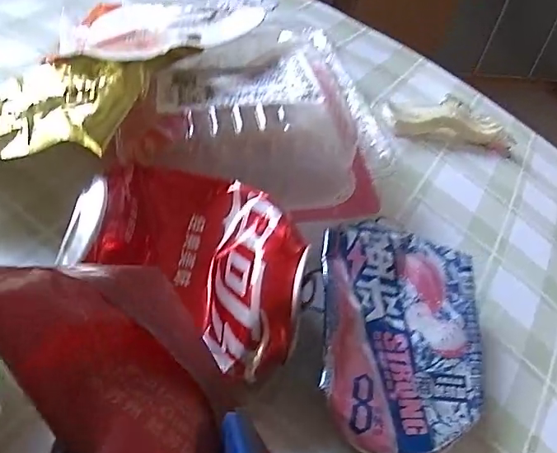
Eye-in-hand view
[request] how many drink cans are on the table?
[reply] just one
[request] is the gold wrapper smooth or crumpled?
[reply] crumpled
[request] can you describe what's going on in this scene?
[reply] a bunch of used packaging is spread over a table with a green and white checked cover. there's a dented red can in the middle, with a blue and pink packet, a dark red wrapper, a crumpled gold wrapper and clear plastic packaging around it. a pale crumpled piece lies off to the right.
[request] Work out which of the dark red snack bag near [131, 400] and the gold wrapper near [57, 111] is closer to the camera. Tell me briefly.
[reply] The dark red snack bag is closer to the camera.
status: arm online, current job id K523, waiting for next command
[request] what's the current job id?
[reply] the current job id is K523.
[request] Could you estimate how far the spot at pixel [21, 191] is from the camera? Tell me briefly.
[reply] Roughly 250 millimetres from the viewpoint.
